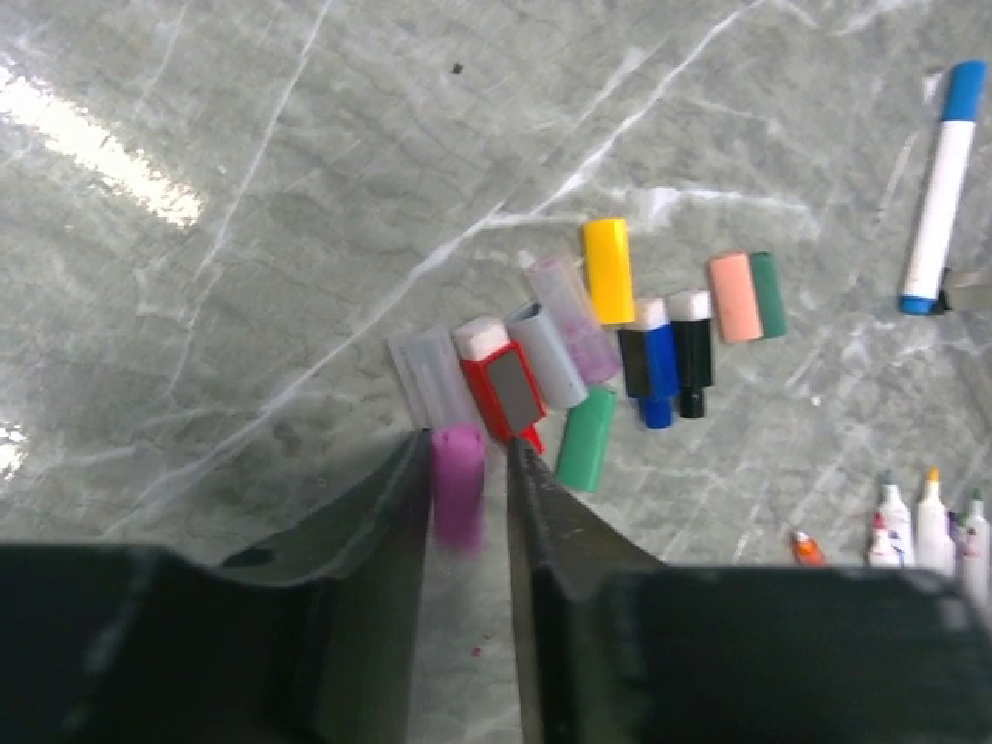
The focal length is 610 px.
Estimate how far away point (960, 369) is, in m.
0.33
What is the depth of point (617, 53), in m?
0.18
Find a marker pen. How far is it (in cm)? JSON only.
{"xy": [493, 363], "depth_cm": 15.5}
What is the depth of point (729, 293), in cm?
20.8
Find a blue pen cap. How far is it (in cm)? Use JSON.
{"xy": [966, 86], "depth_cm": 27.9}
